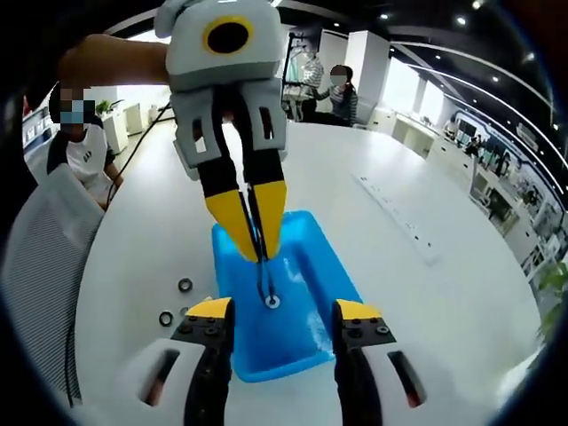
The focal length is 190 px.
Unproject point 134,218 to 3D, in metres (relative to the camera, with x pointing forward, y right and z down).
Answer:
(0.256, -0.269, 0.003)

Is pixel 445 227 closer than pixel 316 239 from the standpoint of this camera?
No

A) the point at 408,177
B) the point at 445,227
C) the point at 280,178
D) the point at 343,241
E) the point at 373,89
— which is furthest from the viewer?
the point at 373,89

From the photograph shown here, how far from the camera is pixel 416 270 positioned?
241 mm

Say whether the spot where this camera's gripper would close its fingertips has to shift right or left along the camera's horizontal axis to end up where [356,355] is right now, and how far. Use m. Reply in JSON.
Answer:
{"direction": "right", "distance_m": 0.023}

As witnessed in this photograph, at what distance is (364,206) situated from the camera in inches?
13.73

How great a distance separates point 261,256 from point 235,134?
56.9cm

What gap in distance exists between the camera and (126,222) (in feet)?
0.809

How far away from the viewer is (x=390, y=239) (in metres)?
0.288

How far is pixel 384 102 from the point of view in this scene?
3540 mm

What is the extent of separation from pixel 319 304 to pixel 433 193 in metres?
0.534

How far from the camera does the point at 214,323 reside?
3.08 inches

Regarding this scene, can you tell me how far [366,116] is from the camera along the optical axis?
6.714ft

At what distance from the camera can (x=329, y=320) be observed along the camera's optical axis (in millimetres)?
180

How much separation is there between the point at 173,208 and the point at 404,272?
0.394 metres

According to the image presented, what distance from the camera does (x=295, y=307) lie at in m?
0.191

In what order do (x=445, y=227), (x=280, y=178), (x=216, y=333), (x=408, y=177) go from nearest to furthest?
1. (x=216, y=333)
2. (x=280, y=178)
3. (x=445, y=227)
4. (x=408, y=177)

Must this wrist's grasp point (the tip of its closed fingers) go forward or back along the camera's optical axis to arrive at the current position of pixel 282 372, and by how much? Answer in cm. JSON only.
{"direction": "back", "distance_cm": 2.3}

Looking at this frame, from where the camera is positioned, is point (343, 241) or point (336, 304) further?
point (343, 241)

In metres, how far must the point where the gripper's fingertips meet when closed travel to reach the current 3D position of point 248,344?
0.083

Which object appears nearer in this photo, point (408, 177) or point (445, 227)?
point (445, 227)

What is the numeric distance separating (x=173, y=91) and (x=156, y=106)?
15.671 ft

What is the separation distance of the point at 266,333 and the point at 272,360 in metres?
0.031

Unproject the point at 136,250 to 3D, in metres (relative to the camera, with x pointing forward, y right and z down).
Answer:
(0.212, -0.222, 0.050)

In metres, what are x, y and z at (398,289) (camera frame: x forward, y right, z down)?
(0.215, 0.160, 0.102)

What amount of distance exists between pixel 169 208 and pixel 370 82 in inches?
180.98

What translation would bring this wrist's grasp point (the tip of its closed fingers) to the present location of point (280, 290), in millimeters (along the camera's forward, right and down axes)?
(80, -10, 23)
